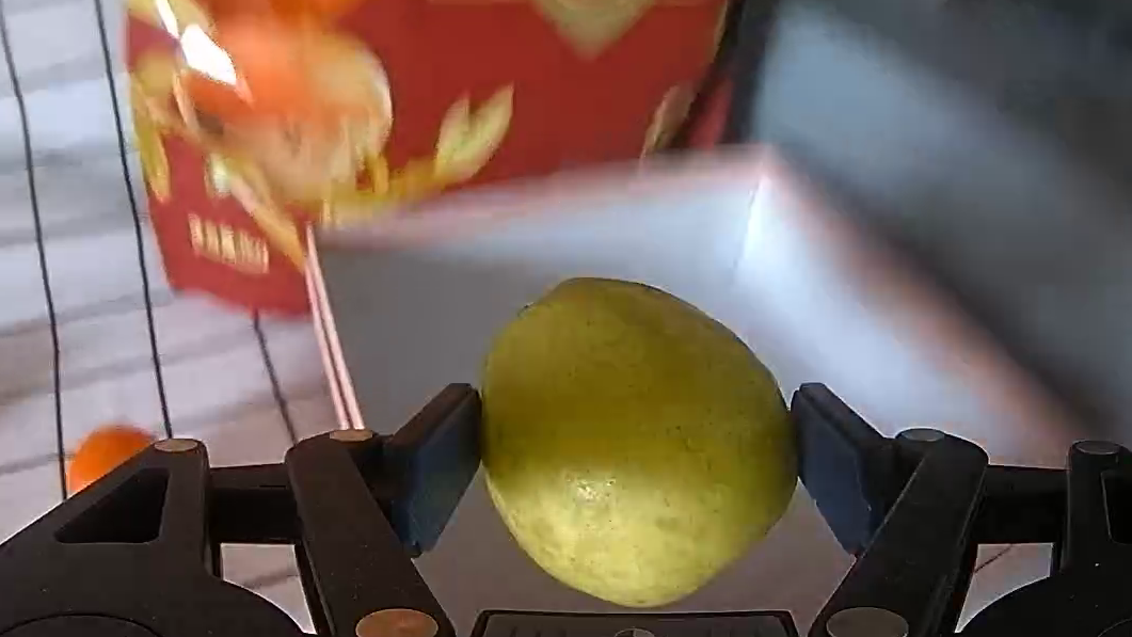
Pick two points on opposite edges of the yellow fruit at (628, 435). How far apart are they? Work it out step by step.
Real size ≈ 5.1 cm
Endpoints: (513, 535), (739, 340)
Size in pixels = √((739 - 513)² + (535 - 340)²) = 298 px
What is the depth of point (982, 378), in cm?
25.8
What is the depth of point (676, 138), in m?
0.336
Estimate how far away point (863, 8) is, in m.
0.363
